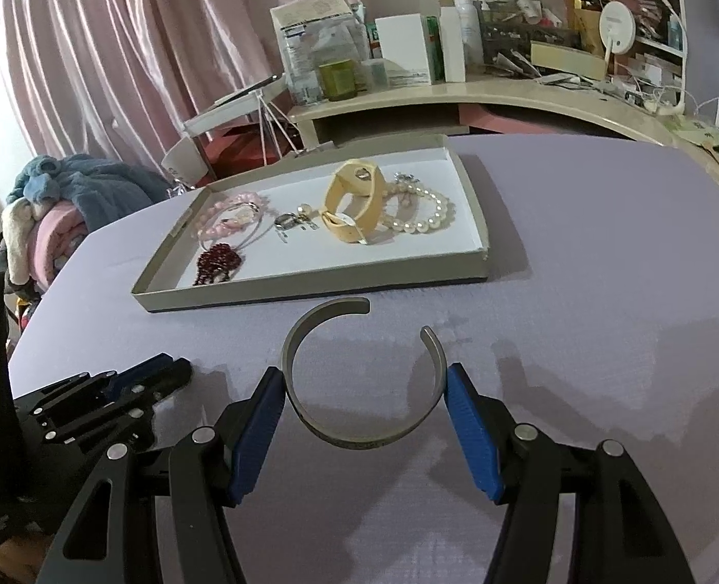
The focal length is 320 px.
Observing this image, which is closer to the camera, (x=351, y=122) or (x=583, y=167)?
(x=583, y=167)

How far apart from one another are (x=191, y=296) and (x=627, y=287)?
1.060 feet

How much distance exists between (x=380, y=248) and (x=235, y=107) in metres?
0.574

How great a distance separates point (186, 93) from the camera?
814 mm

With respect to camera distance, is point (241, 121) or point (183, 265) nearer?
point (183, 265)

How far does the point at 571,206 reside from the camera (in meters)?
0.224

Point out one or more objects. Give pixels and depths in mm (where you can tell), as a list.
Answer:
- silver cuff bracelet (361,369)
- jewelry tray (315,286): 208 mm

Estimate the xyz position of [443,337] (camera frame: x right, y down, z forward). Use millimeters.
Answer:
(48, 26, 175)

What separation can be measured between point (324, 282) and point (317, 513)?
137 millimetres

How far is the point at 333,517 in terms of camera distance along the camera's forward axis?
4.77 inches

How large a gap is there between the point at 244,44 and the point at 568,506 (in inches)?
45.56

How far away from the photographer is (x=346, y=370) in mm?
175

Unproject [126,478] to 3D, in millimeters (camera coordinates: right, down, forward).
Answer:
(-58, 46, 52)

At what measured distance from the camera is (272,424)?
0.099 m

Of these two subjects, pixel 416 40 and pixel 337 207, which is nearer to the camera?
pixel 337 207

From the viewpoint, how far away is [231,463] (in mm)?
68

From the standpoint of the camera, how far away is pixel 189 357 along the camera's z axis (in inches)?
8.20

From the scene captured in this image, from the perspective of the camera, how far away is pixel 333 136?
2.237ft
